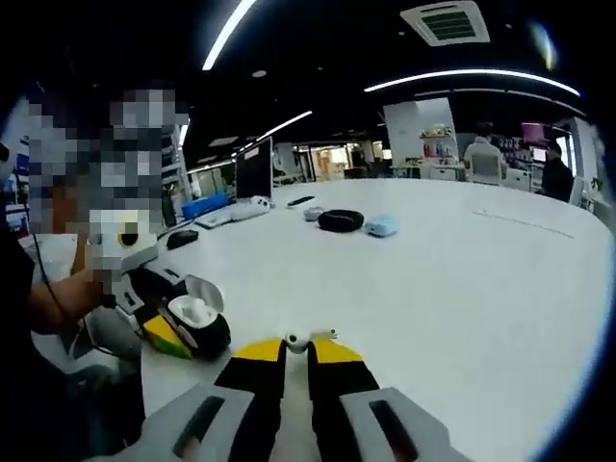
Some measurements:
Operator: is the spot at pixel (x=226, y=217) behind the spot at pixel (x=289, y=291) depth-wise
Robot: Yes
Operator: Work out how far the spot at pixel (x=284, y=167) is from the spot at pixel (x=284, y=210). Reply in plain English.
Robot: The spot at pixel (x=284, y=167) and the spot at pixel (x=284, y=210) sit about 4895 millimeters from each other.
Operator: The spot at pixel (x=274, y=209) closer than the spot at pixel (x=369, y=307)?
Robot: No
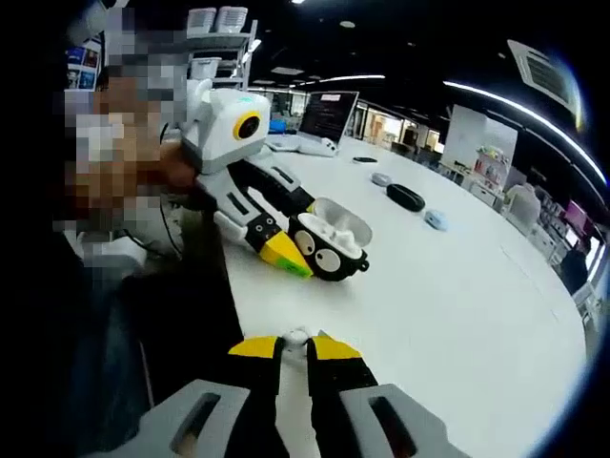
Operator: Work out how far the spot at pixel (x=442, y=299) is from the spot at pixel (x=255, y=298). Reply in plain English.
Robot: The spot at pixel (x=442, y=299) and the spot at pixel (x=255, y=298) sit about 194 millimeters from each other.
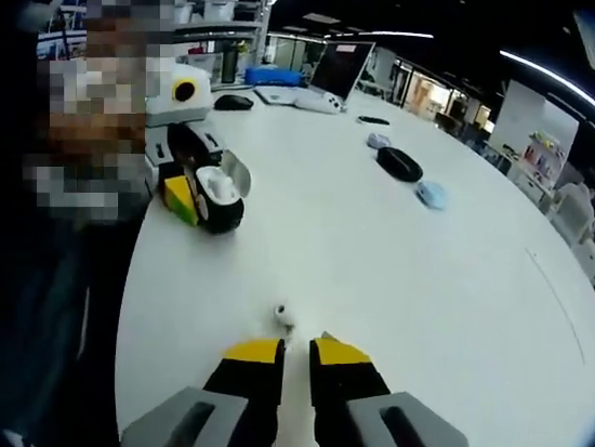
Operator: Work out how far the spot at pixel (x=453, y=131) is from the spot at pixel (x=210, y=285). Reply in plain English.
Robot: The spot at pixel (x=453, y=131) and the spot at pixel (x=210, y=285) sit about 5963 millimeters from each other.
